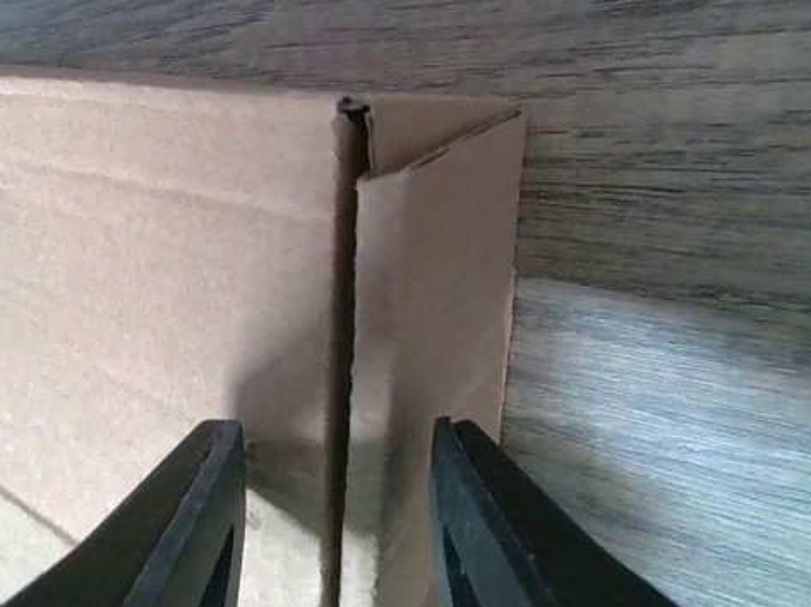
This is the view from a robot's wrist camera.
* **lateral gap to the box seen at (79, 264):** 1.7 in to the left
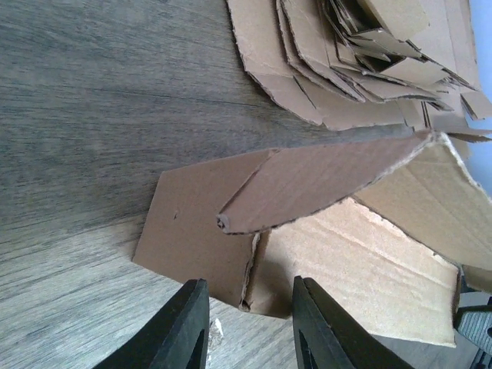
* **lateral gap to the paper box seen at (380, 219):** 2.3 in to the right
